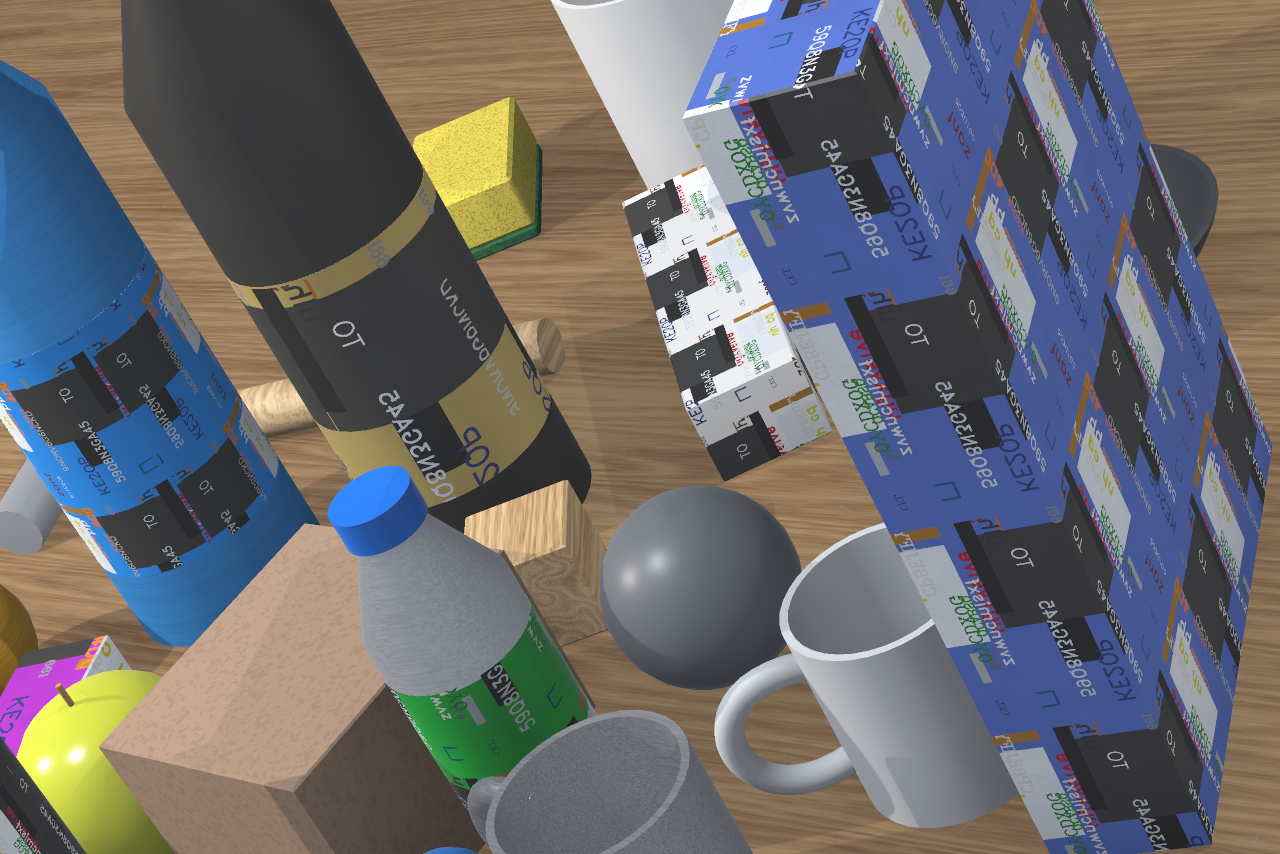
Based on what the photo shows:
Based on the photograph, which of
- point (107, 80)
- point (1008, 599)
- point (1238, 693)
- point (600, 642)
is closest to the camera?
point (1008, 599)

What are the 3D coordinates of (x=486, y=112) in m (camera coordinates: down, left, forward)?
(-0.155, 0.076, 1.476)

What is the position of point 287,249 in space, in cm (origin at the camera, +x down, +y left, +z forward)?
(-6.7, 13.3, 112.5)

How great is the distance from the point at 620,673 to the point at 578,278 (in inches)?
12.05

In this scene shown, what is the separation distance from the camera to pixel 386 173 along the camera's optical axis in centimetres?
113.2

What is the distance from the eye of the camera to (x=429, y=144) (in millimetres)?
1476

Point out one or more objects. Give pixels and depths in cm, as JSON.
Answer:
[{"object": "mug", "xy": [872, 694], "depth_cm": 94.2}, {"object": "bottle", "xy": [452, 633], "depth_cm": 97.3}]

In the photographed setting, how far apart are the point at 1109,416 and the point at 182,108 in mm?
383

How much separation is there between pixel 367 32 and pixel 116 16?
27.6 cm

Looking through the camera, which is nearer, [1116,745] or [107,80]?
[1116,745]

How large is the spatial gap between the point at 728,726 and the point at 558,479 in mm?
260

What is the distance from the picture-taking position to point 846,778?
989 mm

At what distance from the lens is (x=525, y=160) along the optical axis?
145.2 centimetres

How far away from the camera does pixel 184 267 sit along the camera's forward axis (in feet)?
5.16

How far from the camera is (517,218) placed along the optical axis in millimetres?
1421

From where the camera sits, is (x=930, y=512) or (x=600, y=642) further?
(x=600, y=642)

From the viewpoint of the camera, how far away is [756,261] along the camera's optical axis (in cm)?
81.4

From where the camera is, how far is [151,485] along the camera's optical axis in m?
1.22
